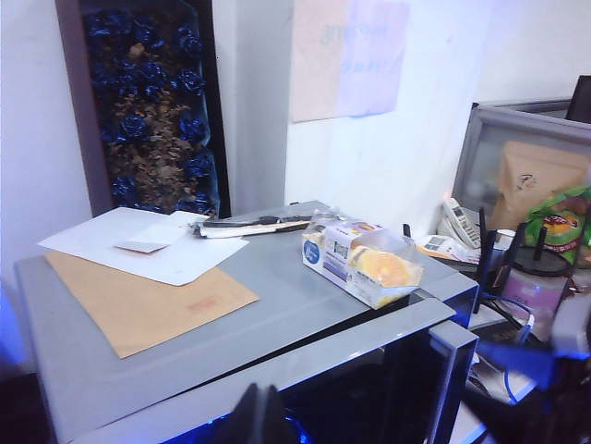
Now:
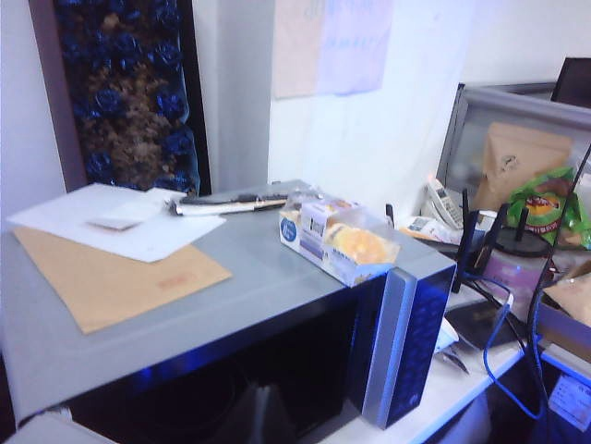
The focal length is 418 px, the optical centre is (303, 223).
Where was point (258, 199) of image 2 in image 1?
[279, 221]
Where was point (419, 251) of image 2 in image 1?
[440, 272]
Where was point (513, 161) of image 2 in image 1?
[530, 179]
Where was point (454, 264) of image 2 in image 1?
[476, 285]
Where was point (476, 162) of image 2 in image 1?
[491, 180]
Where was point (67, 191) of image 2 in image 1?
[94, 213]
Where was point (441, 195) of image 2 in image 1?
[458, 214]
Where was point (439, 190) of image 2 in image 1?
[455, 208]
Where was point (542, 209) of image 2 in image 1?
[560, 228]
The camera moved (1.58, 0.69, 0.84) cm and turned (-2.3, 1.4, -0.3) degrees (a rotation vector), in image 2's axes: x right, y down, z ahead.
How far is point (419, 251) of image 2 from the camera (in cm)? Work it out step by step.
In image 1: (440, 272)
Lens distortion: small
Without the rotation = (440, 272) rotated by (2.3, -1.4, 0.3) degrees = (428, 255)
Shift in x = 428 − 419 = 9 px, too small to triangulate
Depth by eye ≈ 52.1 cm
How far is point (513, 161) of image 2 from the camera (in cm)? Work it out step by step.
In image 1: (530, 179)
Lens distortion: small
Without the rotation = (530, 179) rotated by (2.3, -1.4, 0.3) degrees = (518, 164)
Shift in x = 518 − 513 = 5 px, too small to triangulate
Depth by eye ≈ 107.7 cm
